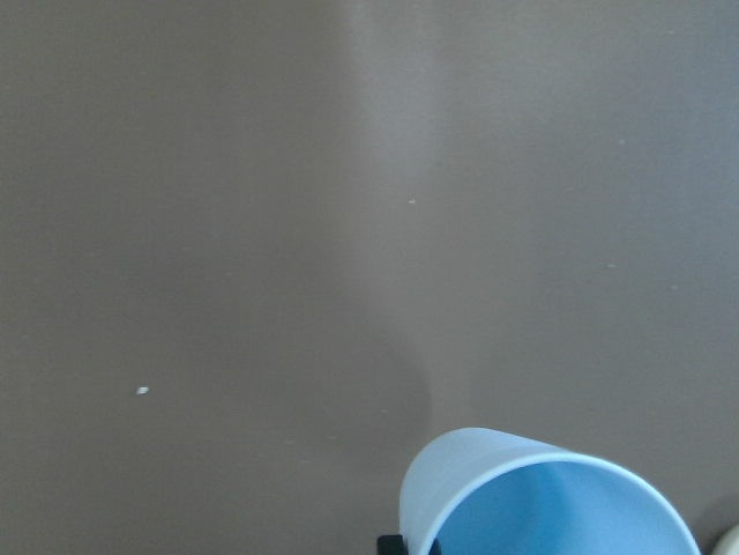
- Which one is less deep in the scene, the spot at pixel (504, 215) or the spot at pixel (522, 523)?
[A] the spot at pixel (522, 523) [B] the spot at pixel (504, 215)
- A
- The spot at pixel (473, 112) and the spot at pixel (504, 215): distance?
[A] 31 millimeters [B] 53 millimeters
- B
- Less than 200 millimeters from the camera: is that where the spot at pixel (542, 79) is?
[A] Yes [B] No
- B
- What's the distance to the spot at pixel (681, 352) from the camera position?
[A] 129 millimeters [B] 269 millimeters
- B
- I want to know how far the spot at pixel (473, 112) is from the camera.
[A] 158 millimeters [B] 265 millimeters [C] 443 millimeters [D] 95 millimeters
- B
